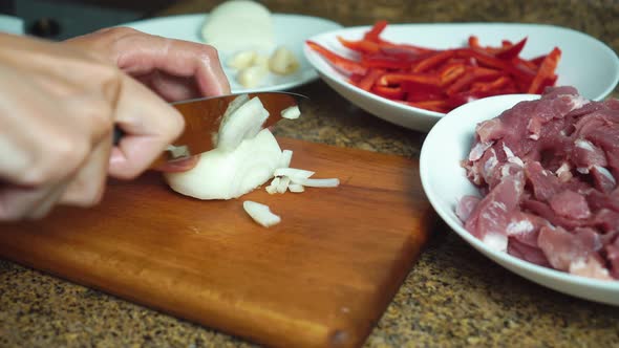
depth at the kitchen knife seen at (212, 120)	62.3 cm.
the diced onion seen at (230, 170) range from camera	63.3 cm.
the white plate seen at (283, 37) maximum length	20.9 cm.
Euclidean the white plate seen at (283, 37)–the kitchen knife seen at (212, 120)	32.4 cm.
